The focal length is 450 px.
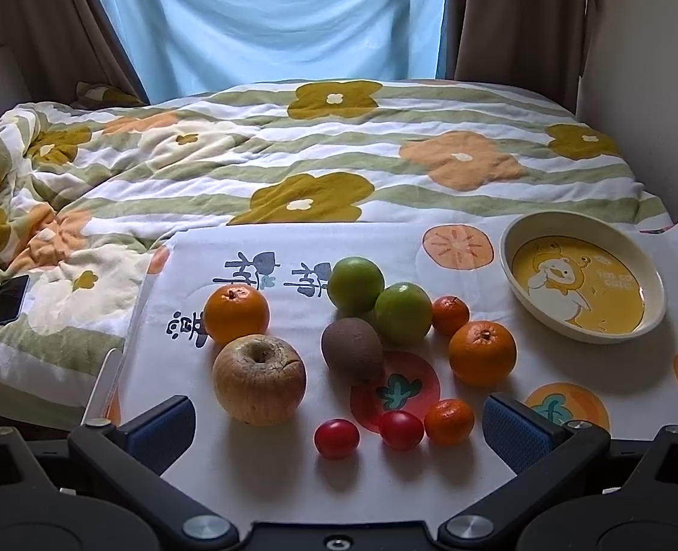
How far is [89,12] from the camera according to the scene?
1.254 m

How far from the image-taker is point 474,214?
84.7 centimetres

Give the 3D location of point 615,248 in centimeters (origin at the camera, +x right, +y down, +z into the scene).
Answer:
(33.3, -3.6, 46.5)

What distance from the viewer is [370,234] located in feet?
1.716

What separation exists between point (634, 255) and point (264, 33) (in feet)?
4.961

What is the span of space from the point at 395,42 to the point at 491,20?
0.387 metres

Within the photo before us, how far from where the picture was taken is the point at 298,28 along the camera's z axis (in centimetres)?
149.1

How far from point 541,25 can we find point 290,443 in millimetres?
1625

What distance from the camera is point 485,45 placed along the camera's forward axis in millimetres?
1381

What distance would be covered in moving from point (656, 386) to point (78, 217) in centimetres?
112.2

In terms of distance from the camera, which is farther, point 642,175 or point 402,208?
point 642,175

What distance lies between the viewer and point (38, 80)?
1361 millimetres

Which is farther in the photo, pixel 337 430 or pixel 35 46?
pixel 35 46

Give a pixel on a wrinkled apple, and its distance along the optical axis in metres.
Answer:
[259, 379], 0.309 metres

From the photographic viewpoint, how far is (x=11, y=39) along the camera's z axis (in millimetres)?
1203

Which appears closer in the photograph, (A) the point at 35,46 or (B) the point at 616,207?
(B) the point at 616,207

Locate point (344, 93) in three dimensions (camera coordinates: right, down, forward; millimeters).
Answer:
(16, -548, 1272)

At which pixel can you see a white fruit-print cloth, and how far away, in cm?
(466, 481), 30.2 cm

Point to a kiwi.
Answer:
[352,349]

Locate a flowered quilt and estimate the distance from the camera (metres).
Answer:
(286, 169), 1.009 metres

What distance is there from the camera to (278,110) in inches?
49.16

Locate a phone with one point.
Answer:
(9,300)
